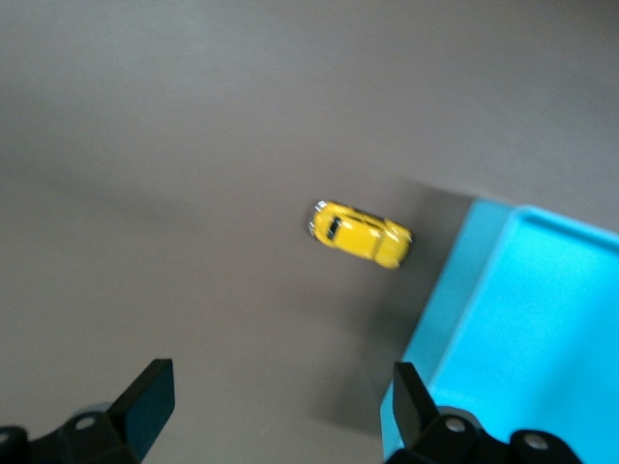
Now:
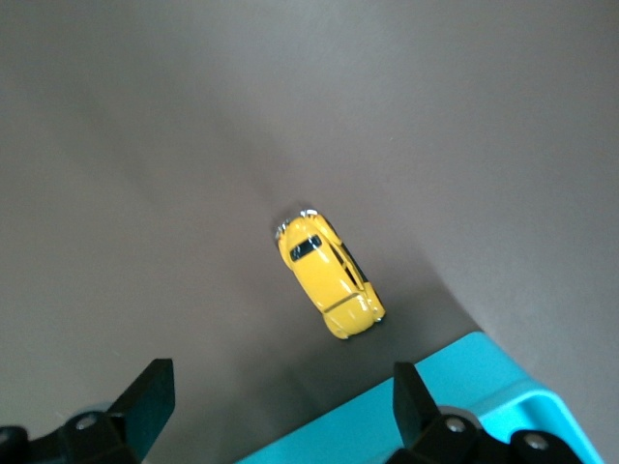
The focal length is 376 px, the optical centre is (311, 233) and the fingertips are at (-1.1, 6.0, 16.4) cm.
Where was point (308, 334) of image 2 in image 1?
[375, 278]
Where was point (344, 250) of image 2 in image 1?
[356, 211]
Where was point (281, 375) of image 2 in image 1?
[378, 310]
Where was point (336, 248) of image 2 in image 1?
[351, 215]
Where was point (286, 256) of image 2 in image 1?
[327, 241]
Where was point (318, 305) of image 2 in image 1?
[367, 257]
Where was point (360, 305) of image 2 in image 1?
[392, 239]
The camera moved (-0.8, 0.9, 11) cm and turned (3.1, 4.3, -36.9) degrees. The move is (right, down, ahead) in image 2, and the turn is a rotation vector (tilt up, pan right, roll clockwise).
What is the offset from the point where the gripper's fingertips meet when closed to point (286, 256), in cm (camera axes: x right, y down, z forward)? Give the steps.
In image 1: (327, 241)
Lens distortion: small
Corrected for the turn = (327, 241) rotated by (-3.1, -4.3, 36.9) degrees = (286, 259)
Shift in y = 259 - 256 = 3 px, too small to triangulate
Estimated depth ~ 29.2 cm
Right of the camera = (x - centre x) * depth / focal length = (286 - 311) * 29.2 / 376 = -1.9 cm
Down from the camera = (y - centre y) * depth / focal length = (256 - 233) * 29.2 / 376 = 1.8 cm
Offset = (right, down, depth) - fingertips = (-1.9, 1.8, 29.2) - (-1.1, 6.0, 16.4) = (-0.8, -4.2, 12.8) cm
Between the fingers? no
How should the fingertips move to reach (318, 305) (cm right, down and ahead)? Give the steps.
In image 1: (367, 257)
Lens distortion: small, but the shift is too small to rely on once the turn is undone
Estimated depth ~ 29.3 cm
Right of the camera = (x - centre x) * depth / focal length = (318 - 311) * 29.3 / 376 = 0.5 cm
Down from the camera = (y - centre y) * depth / focal length = (305 - 233) * 29.3 / 376 = 5.6 cm
Offset = (right, down, depth) - fingertips = (0.5, 5.6, 29.3) - (-1.1, 6.0, 16.4) = (1.6, -0.4, 12.9) cm
Between the fingers? no
